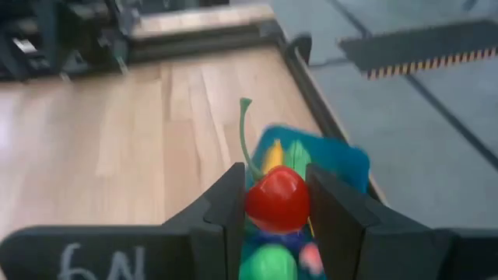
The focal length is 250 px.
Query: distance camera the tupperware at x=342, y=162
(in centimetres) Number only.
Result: 31.4
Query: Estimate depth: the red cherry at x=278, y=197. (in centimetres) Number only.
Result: 9.5
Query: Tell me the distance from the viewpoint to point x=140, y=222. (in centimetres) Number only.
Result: 31.3
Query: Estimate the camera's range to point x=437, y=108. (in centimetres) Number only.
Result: 169.2
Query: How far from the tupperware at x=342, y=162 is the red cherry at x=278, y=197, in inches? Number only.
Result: 9.6
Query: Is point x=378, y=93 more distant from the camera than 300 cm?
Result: No.
